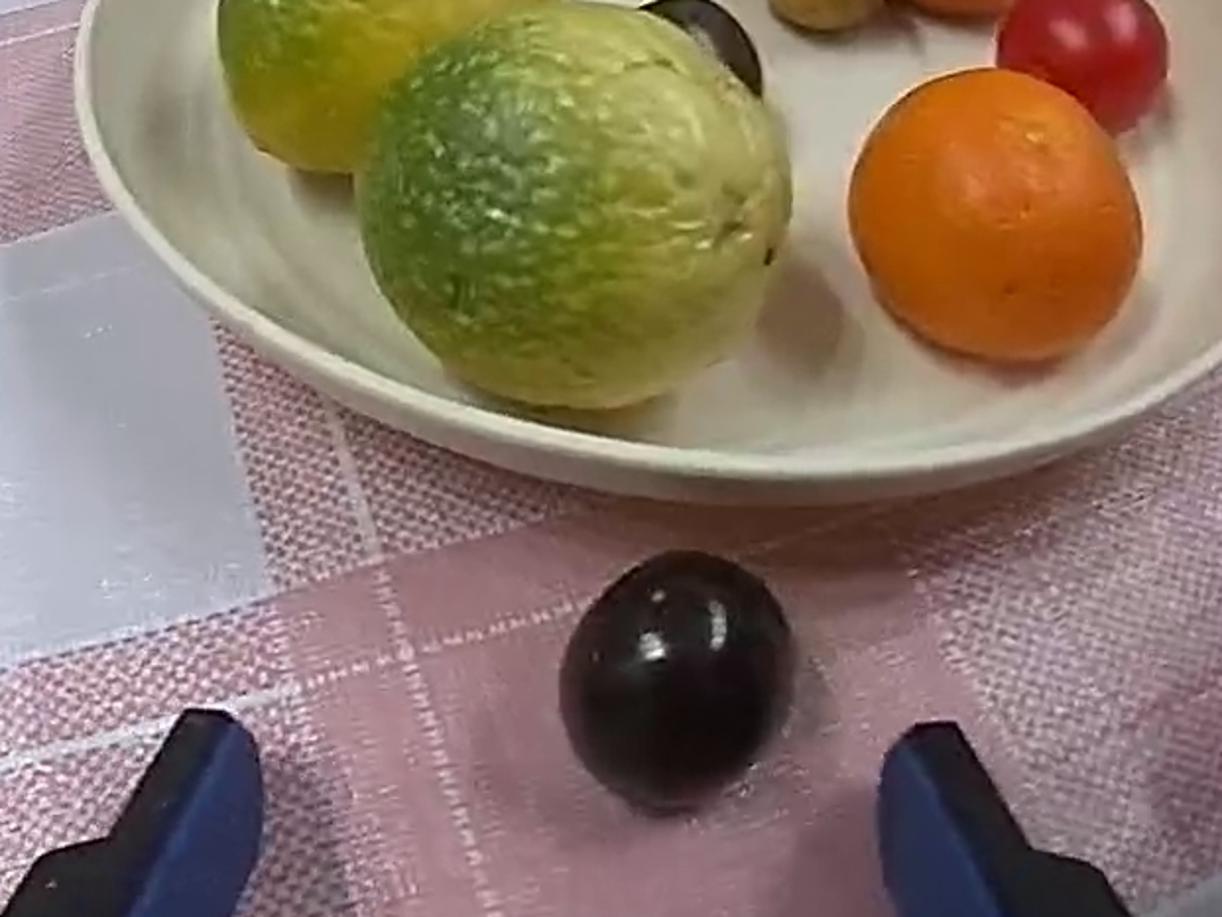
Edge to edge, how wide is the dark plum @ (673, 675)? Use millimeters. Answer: Around 25 millimeters, I'd say.
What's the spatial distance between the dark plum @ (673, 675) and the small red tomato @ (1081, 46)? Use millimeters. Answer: They're about 124 millimeters apart.
